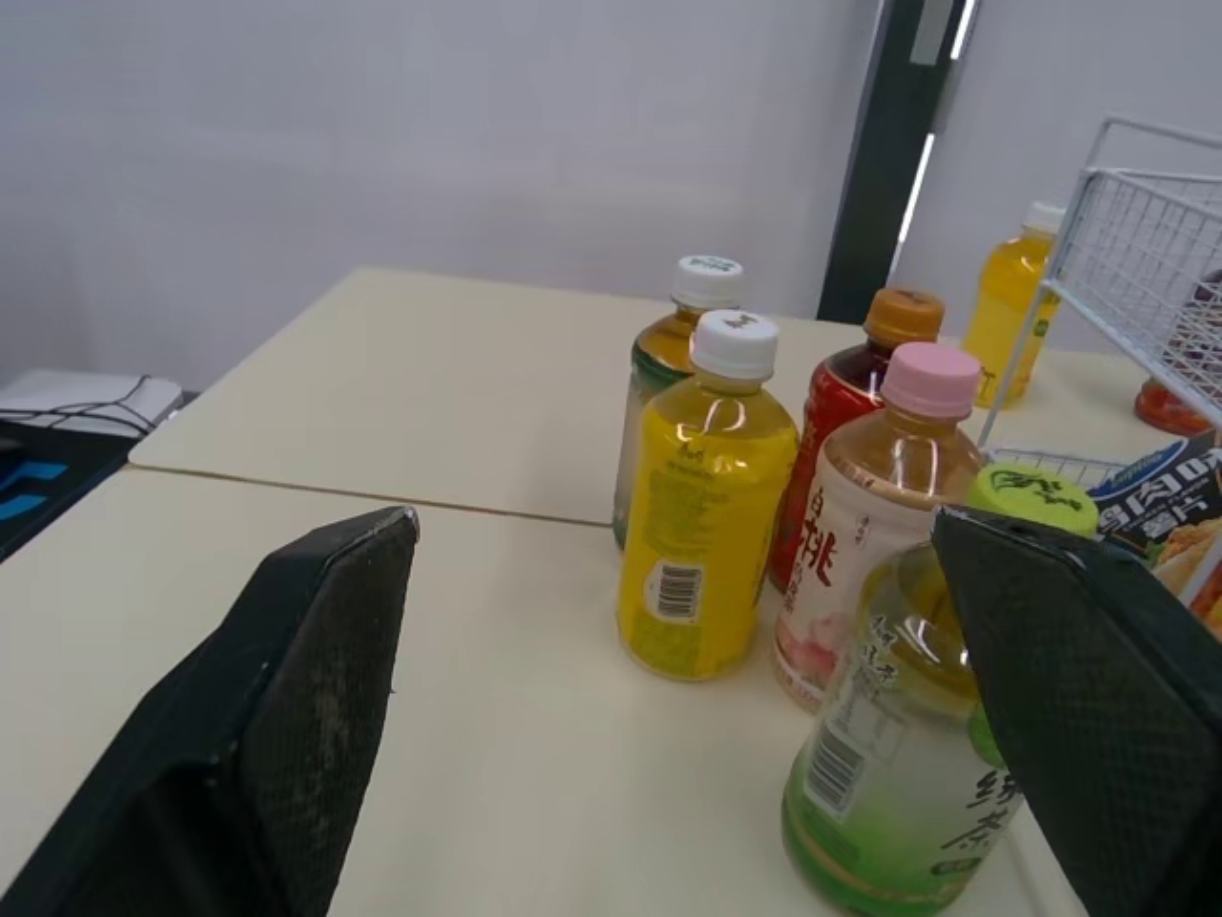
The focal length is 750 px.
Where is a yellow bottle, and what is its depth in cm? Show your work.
Location: (718, 440)
Endpoints: (635, 485), (777, 504)
Apparent size = sqrt((777 - 635)**2 + (504 - 485)**2) = 143 px
True size ~ 5.4 cm
Depth = focal length * true size / apparent size = 750 * 5.4 / 143 = 28.3 cm
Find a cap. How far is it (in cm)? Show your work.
Location: (736, 342)
Endpoints: (693, 337), (776, 352)
Apparent size = sqrt((776 - 693)**2 + (352 - 337)**2) = 84 px
True size ~ 2.9 cm
Depth = focal length * true size / apparent size = 750 * 2.9 / 84 = 25.9 cm
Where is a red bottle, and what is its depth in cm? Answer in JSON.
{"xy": [846, 383], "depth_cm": 31.7}
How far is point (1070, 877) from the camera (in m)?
0.07
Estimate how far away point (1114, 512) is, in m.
0.34
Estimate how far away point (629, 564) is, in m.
0.31
